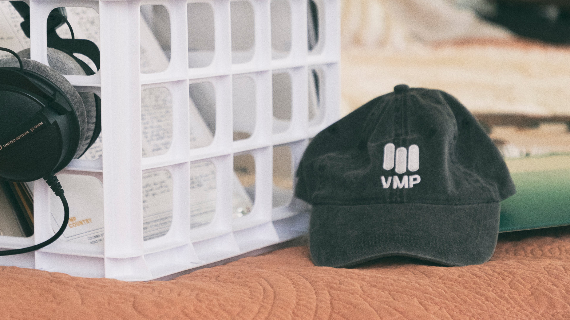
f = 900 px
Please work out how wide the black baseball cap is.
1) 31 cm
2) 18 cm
2
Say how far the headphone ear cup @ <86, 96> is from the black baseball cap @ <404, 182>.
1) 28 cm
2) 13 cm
1
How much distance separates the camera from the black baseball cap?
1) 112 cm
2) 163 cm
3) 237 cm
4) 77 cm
4
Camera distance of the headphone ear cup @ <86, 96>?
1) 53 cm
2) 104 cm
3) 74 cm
3
